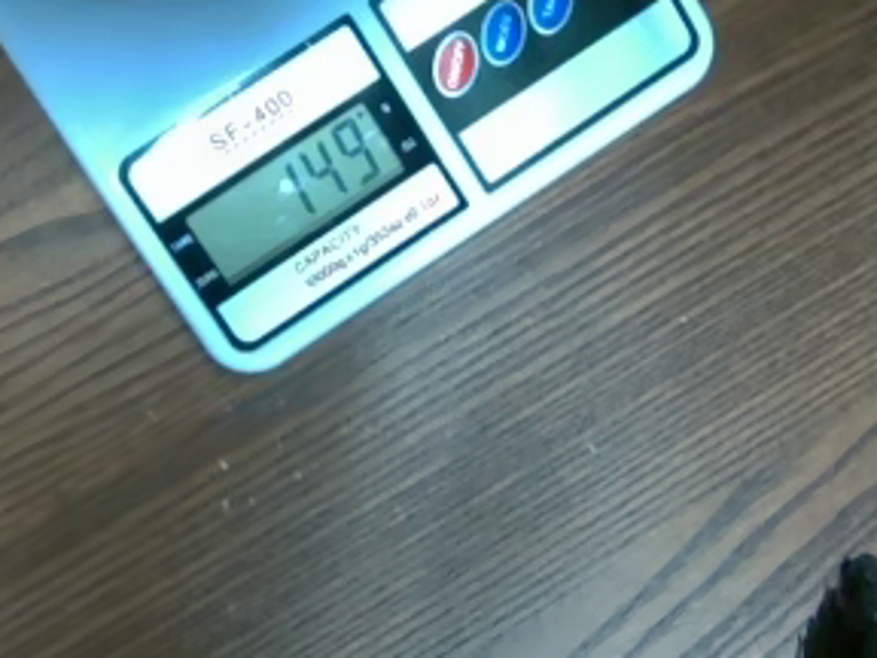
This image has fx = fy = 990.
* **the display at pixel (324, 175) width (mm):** 20
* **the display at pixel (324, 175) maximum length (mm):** 52
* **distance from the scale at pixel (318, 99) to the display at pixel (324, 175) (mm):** 19
